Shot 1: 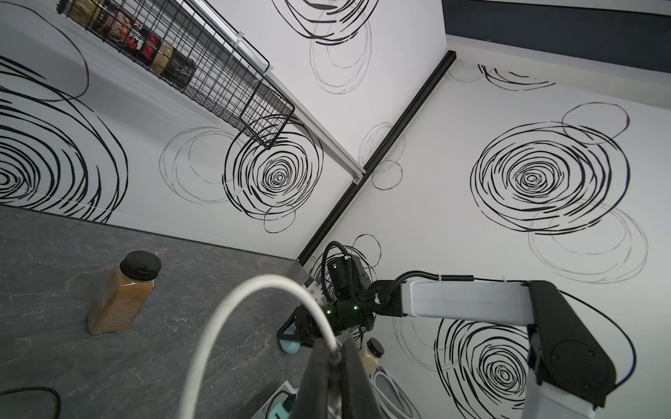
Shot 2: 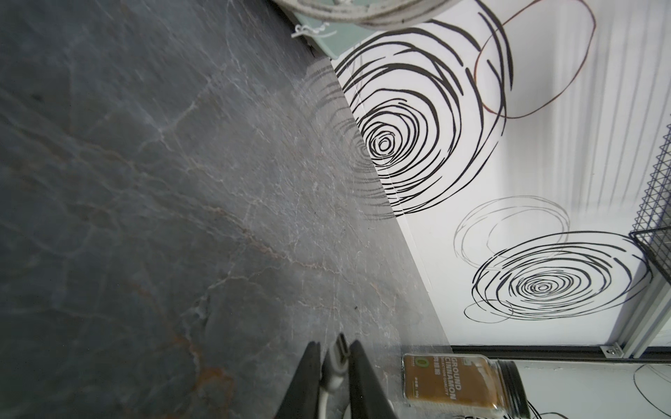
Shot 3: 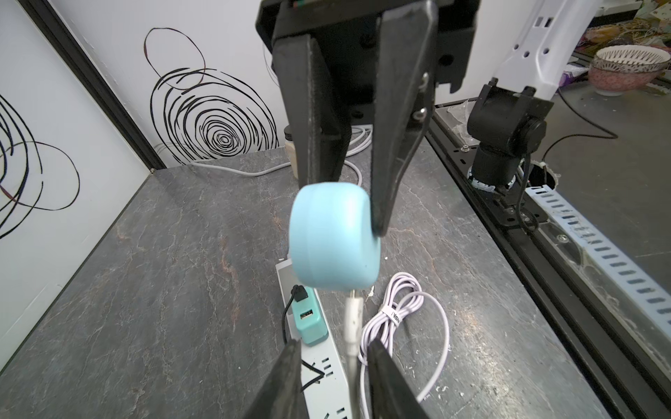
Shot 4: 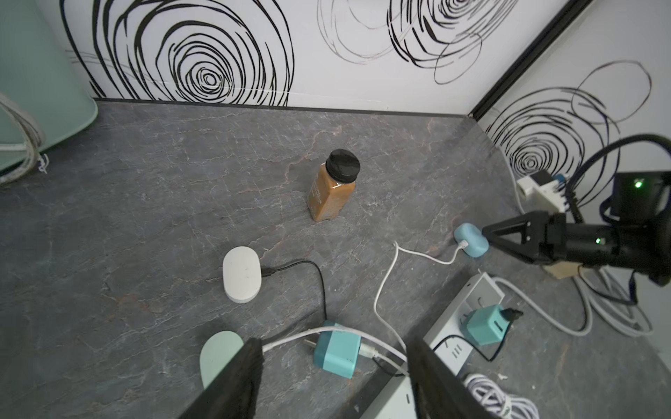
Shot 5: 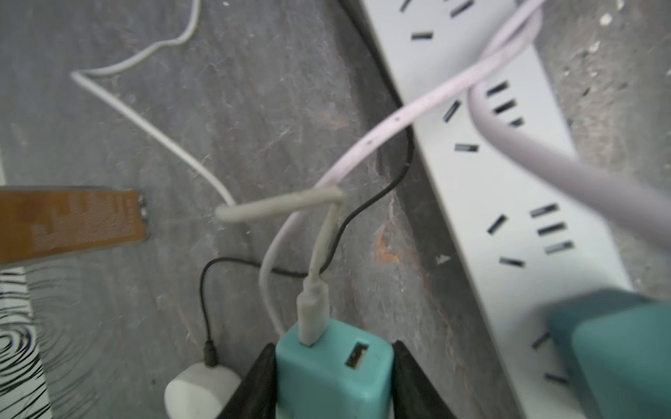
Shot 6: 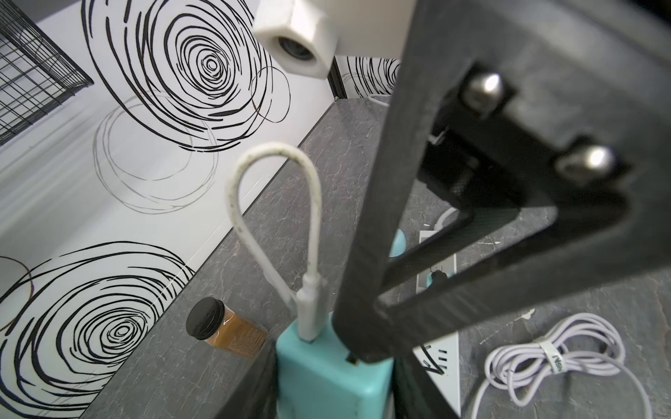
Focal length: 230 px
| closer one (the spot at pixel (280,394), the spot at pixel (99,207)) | spot at pixel (280,394) |
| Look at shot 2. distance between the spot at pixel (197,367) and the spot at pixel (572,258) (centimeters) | 65.2 |
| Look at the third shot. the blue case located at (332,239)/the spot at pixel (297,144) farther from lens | spot at pixel (297,144) |
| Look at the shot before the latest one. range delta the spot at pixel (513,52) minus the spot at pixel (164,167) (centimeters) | -10.3 |
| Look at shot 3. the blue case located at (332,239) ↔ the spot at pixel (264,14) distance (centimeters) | 11.2 |
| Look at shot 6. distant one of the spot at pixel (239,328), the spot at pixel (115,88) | spot at pixel (115,88) |
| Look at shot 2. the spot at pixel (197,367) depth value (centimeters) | 7.5 |
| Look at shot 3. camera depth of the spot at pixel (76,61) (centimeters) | 49.4 |
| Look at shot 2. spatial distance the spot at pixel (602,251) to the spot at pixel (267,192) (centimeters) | 63.2 |
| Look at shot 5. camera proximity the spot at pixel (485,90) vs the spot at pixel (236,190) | spot at pixel (485,90) |
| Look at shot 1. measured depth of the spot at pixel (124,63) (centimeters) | 40.0 |
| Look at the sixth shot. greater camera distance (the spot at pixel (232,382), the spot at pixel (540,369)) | spot at pixel (232,382) |
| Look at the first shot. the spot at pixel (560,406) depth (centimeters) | 29.8 |
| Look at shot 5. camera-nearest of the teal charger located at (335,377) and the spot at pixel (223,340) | teal charger located at (335,377) |
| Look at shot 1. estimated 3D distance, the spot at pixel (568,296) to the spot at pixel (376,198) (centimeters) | 56.8 |
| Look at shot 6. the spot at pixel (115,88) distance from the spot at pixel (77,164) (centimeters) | 12.5 |
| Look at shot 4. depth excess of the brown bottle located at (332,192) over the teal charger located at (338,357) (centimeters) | 5.1 |
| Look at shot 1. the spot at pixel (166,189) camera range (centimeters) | 54.1 |
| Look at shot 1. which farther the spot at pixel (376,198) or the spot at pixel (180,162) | spot at pixel (376,198) |
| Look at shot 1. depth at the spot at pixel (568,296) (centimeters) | 55.4 |
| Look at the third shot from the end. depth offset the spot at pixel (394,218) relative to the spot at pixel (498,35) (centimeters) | -13.6 |
